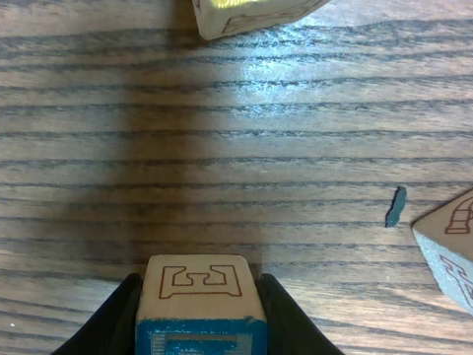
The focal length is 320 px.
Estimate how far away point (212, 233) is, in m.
0.100
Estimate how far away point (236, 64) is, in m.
0.089
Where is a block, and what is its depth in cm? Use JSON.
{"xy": [201, 317], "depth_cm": 7.3}
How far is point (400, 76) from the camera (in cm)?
9.1
